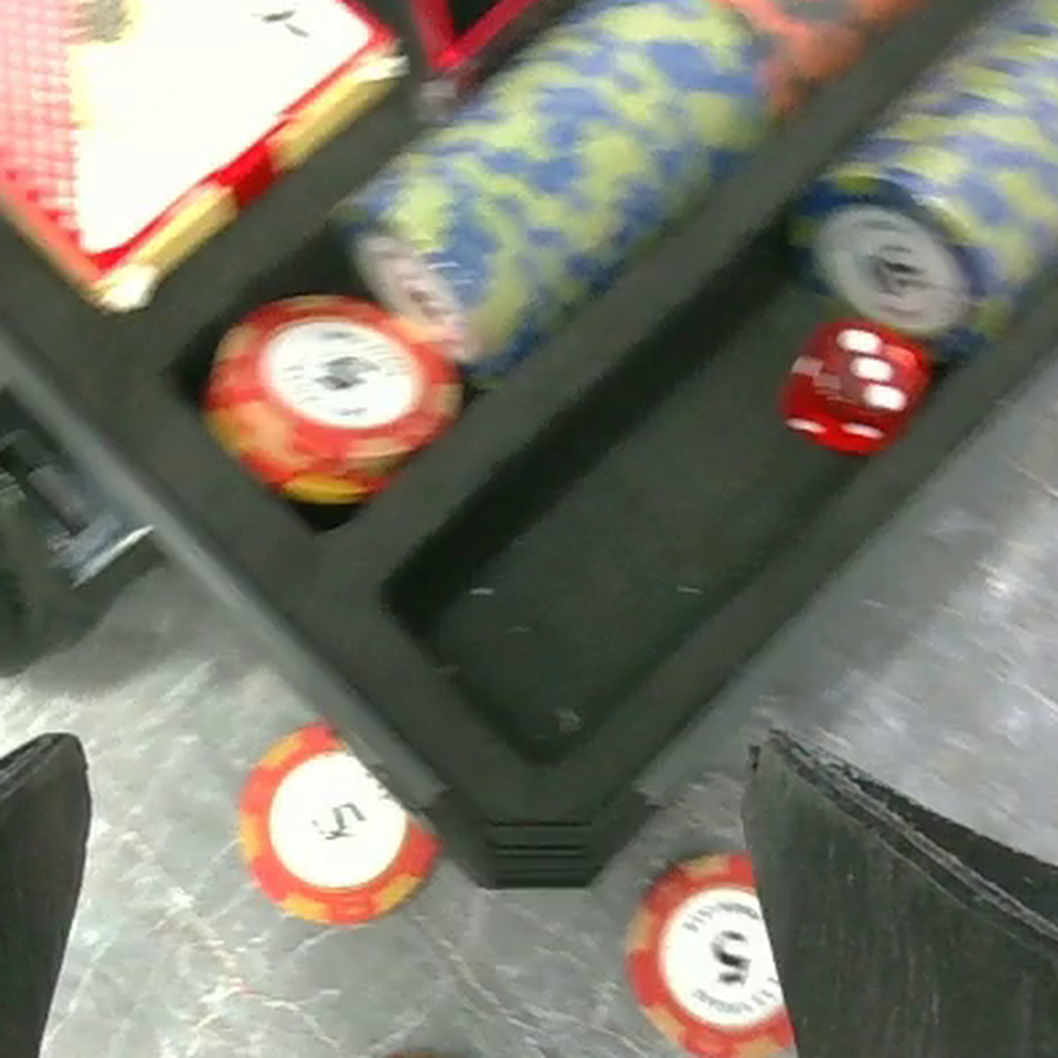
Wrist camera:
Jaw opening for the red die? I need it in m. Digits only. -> 0.023
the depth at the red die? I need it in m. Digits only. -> 0.200
